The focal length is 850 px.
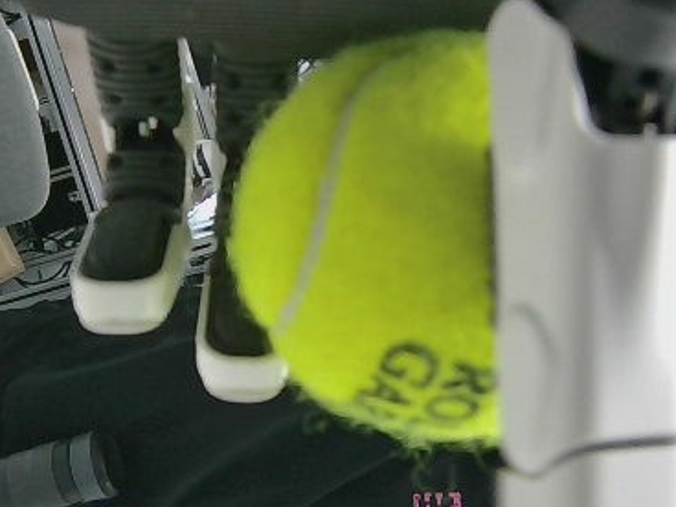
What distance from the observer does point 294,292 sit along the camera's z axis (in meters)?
0.108

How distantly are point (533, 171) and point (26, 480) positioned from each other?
3.000 feet

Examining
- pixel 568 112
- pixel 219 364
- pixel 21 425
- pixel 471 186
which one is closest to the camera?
pixel 568 112

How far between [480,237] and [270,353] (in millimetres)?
75

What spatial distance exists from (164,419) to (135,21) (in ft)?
3.026

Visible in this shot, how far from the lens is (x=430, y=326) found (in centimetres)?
10.3

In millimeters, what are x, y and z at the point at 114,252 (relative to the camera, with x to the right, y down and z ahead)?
(-46, 0, 171)

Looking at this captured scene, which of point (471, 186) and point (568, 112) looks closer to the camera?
point (568, 112)

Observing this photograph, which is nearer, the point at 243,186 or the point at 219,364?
the point at 243,186

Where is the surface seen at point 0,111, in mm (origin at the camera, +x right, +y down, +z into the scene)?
(-451, -191, 1109)

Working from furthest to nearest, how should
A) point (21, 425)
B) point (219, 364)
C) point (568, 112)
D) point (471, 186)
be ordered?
point (21, 425) → point (219, 364) → point (471, 186) → point (568, 112)

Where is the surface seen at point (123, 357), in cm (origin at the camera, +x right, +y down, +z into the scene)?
(-25.3, 12.3, 98.8)

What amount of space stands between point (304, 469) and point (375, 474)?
9.2cm

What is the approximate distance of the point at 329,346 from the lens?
4.29 inches

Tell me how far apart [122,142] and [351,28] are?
98mm

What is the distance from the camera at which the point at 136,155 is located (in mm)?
185

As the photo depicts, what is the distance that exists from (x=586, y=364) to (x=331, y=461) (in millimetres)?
956

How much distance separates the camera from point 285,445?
99.6 centimetres

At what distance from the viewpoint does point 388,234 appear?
0.322 ft

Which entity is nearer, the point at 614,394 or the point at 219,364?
the point at 614,394

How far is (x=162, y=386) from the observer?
3.216 feet

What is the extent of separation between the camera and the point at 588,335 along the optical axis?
0.077 meters

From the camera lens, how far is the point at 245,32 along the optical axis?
101 millimetres
